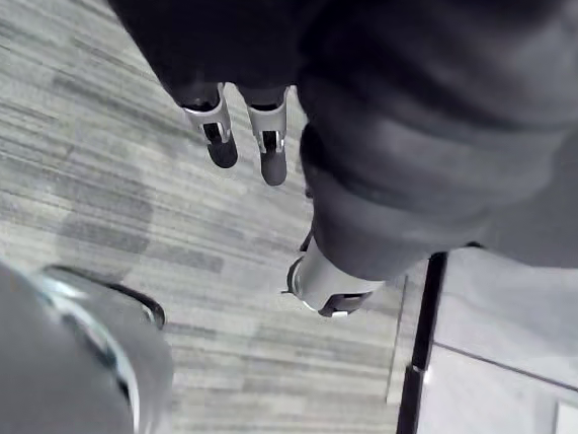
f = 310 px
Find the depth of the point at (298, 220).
about 25.1 inches
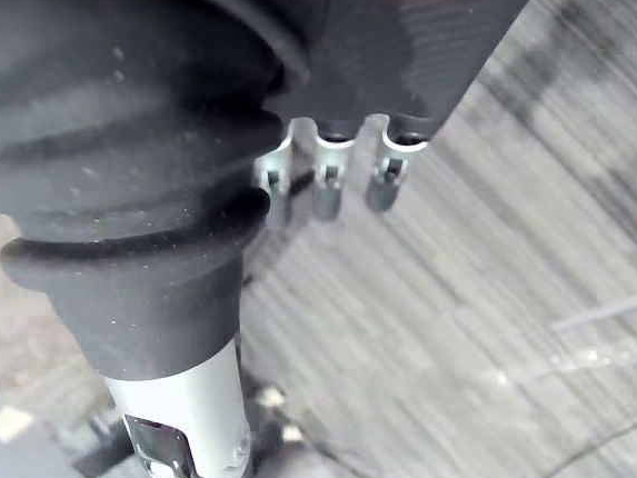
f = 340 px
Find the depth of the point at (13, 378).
about 15.2 inches
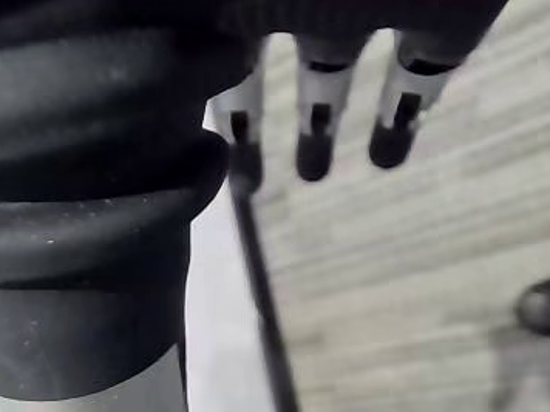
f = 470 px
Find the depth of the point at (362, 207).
about 25.5 inches
